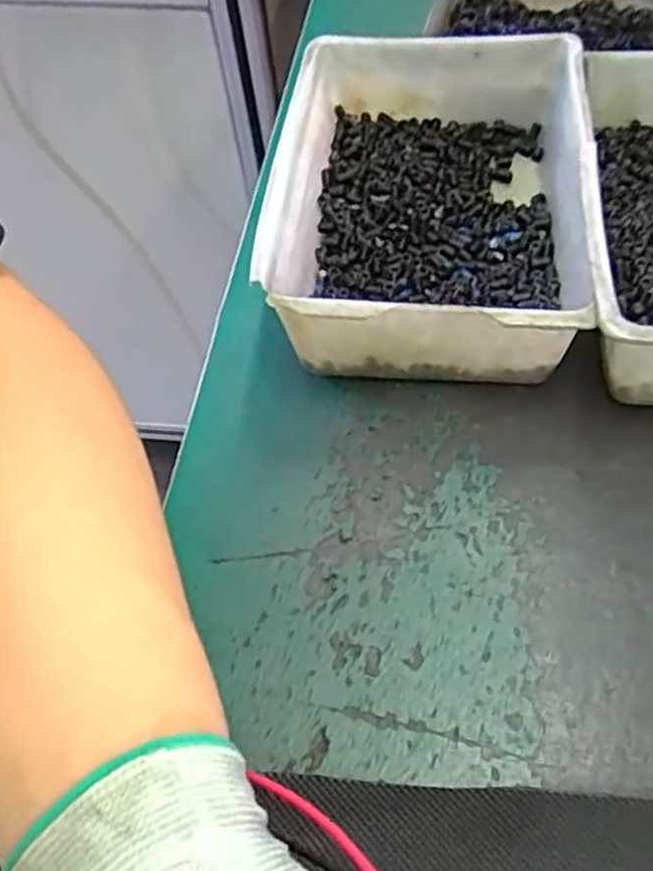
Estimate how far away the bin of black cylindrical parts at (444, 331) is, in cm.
35.9
